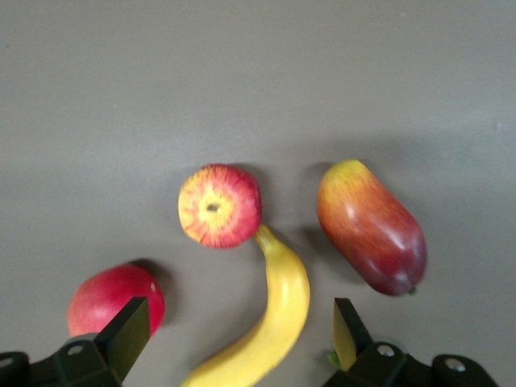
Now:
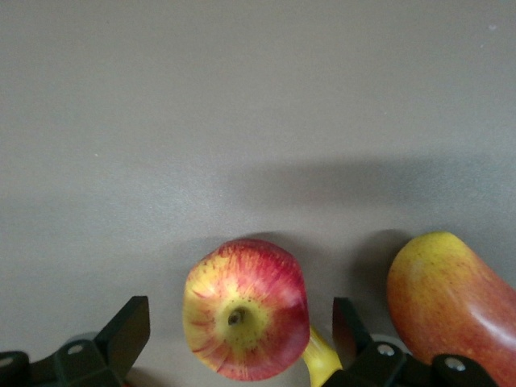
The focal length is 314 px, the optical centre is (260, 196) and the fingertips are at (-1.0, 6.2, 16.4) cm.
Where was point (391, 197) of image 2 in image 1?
[326, 139]
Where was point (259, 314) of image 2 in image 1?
[226, 204]
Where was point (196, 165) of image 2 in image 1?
[188, 114]
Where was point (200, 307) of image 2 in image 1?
[189, 200]
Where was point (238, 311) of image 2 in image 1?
[213, 202]
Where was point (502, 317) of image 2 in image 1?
[378, 209]
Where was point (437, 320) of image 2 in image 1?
[340, 212]
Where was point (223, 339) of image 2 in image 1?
[204, 220]
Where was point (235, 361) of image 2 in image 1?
[211, 234]
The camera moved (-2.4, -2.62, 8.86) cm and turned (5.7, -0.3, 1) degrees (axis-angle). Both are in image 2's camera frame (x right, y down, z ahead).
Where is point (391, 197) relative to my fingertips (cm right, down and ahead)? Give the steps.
Same point in image 1: (326, 139)
Lens distortion: small
With the camera's turn undone = (326, 139) rotated by (-5.7, 0.3, -1) degrees = (326, 170)
Parallax in x = 326 − 391 = -65 px
Pixels from centre = 326 − 260 = 66 px
Depth = (focal length × move right − pixels from centre × move ahead) ÷ parallax = (314 × (-2.4) − 66 × 8.86) ÷ (-65) = (-753.6 − 584.76) ÷ (-65) = -1338.36 ÷ (-65) = 20.6 cm
Right of the camera = (x − centre x) × depth ÷ focal length = (391 − 260) × 20.6 ÷ 314 = 8.6 cm
Down from the camera = (y − centre y) × depth ÷ focal length = (197 − 196) × 20.6 ÷ 314 = 0.1 cm
Offset = (right, down, depth) − fingertips = (8.6, 0.1, 20.6) − (-1.0, 6.2, 16.4) = (9.6, -6.1, 4.2) cm
Between the fingers? no
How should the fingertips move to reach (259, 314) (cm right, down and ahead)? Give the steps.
Same point in image 1: (226, 204)
Lens distortion: small
With the camera's turn undone = (226, 204) rotated by (-5.7, 0.3, -1) degrees = (228, 236)
Parallax in y = 236 − 314 = -78 px
Pixels from centre = 236 − 196 = 40 px
Depth = (focal length × move down − pixels from centre × move ahead) ÷ parallax = (314 × (-2.62) − 40 × 8.86) ÷ (-78) = (-822.68 − 354.4) ÷ (-78) = -1177.08 ÷ (-78) = 15.1 cm
Right of the camera = (x − centre x) × depth ÷ focal length = (259 − 260) × 15.1 ÷ 314 = 0.0 cm
Down from the camera = (y − centre y) × depth ÷ focal length = (314 − 196) × 15.1 ÷ 314 = 5.7 cm
Offset = (right, down, depth) − fingertips = (0.0, 5.7, 15.1) − (-1.0, 6.2, 16.4) = (1.0, -0.5, -1.3) cm
Between the fingers? yes
